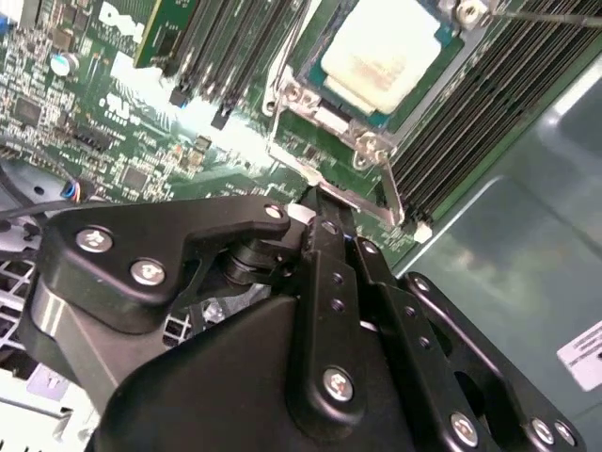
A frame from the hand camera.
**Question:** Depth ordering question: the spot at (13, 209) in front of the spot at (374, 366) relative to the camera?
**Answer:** No

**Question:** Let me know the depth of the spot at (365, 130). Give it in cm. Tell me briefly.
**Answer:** Estimated at 18.9 cm.

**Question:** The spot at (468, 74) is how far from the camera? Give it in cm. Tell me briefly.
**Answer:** Maybe 17.8 cm.

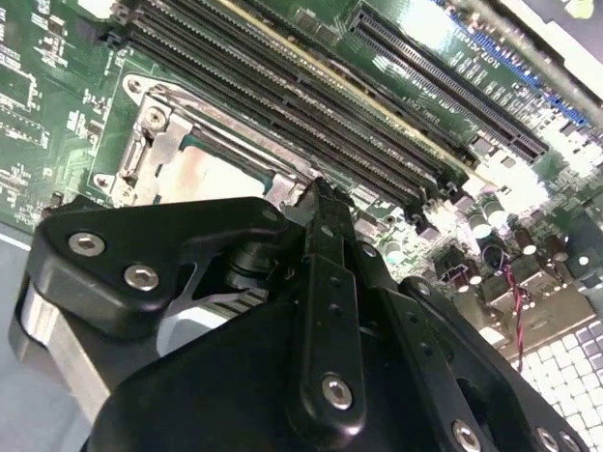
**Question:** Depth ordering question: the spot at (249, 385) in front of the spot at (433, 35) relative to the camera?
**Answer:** Yes

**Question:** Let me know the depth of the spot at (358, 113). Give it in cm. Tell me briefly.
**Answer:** Estimated at 14.8 cm.

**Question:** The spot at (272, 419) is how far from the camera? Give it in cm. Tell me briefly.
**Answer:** Maybe 6.1 cm.

